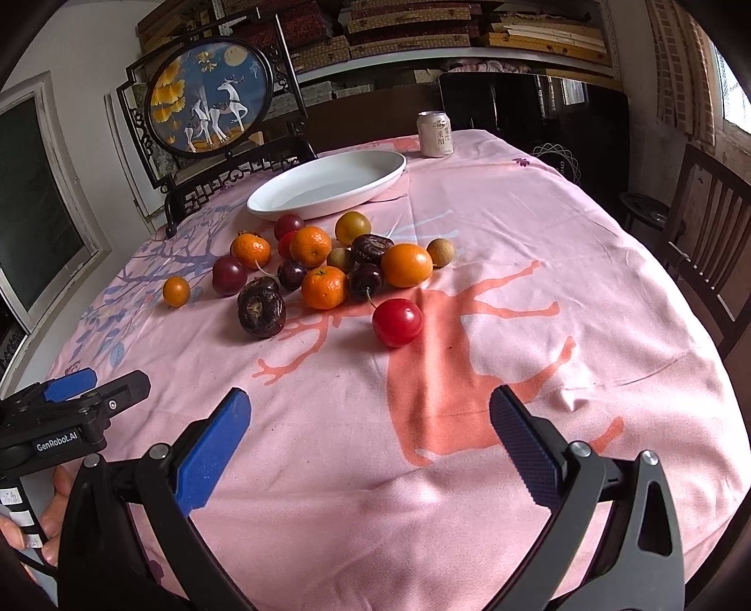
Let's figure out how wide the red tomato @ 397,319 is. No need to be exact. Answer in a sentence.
The physical width of the red tomato @ 397,319 comes out to 3 centimetres.

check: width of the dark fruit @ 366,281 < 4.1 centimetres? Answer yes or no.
yes

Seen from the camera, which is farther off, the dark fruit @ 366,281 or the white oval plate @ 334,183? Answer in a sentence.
When the dark fruit @ 366,281 and the white oval plate @ 334,183 are compared by camera distance, the farther is the white oval plate.

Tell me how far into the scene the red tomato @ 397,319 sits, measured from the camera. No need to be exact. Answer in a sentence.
Measured from the camera, the red tomato @ 397,319 is 18 centimetres away.

